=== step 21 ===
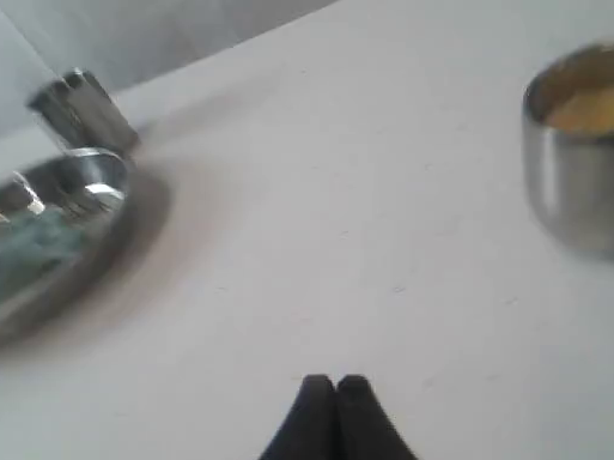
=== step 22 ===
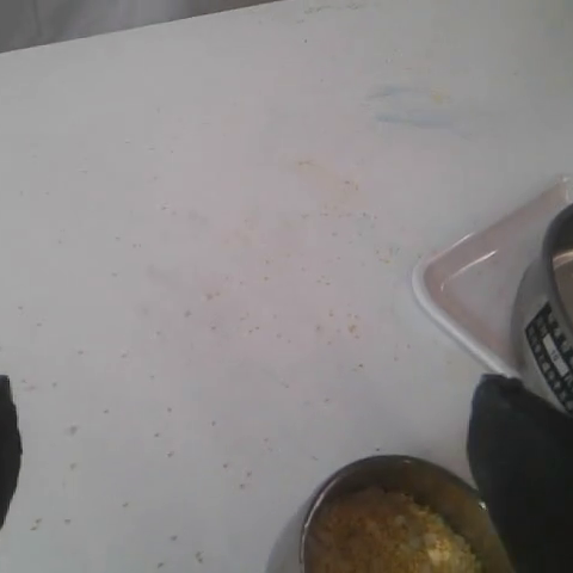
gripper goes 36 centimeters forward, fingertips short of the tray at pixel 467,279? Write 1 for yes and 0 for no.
0
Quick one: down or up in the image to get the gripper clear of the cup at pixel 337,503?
up
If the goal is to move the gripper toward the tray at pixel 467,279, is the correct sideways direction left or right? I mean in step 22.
right
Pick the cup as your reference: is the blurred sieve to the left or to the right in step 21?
left
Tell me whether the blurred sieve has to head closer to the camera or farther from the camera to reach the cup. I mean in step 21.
closer
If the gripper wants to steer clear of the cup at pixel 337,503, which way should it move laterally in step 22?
left
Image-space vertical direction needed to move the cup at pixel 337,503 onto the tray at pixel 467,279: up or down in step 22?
up
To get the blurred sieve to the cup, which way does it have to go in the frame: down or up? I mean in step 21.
up
